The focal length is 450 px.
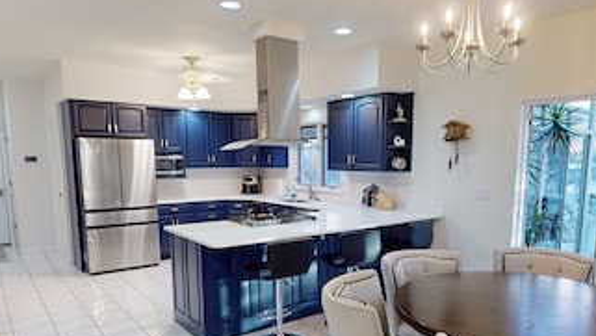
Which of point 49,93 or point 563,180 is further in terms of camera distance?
point 49,93

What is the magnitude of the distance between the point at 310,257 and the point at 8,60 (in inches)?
183

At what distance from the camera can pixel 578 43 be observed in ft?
12.3

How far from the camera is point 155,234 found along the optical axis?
20.6ft

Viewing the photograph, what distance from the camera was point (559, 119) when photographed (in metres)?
4.35

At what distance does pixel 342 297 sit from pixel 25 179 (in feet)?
21.9

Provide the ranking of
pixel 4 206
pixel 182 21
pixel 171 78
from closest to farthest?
pixel 182 21
pixel 171 78
pixel 4 206

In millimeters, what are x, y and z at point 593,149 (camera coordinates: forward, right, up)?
(4517, 3079, 176)

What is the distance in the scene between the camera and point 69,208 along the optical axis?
20.8 ft

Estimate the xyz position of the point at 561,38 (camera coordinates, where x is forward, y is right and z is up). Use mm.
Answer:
(3848, 2266, 1087)

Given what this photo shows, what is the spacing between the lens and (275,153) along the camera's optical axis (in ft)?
23.5

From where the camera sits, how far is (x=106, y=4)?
3.73 metres

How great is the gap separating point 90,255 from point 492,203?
15.9 ft

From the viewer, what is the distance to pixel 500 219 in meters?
4.21

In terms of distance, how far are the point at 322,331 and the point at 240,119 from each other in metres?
4.19

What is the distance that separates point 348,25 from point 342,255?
2.05 metres

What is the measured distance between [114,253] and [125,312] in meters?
1.72

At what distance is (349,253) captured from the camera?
3773 mm

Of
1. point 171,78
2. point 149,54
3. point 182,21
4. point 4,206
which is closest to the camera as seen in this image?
point 182,21

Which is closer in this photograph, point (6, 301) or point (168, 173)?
point (6, 301)

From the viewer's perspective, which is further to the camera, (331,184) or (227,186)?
(227,186)

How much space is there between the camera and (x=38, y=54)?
5.48 m

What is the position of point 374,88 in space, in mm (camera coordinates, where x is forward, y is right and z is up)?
(4885, 836, 820)
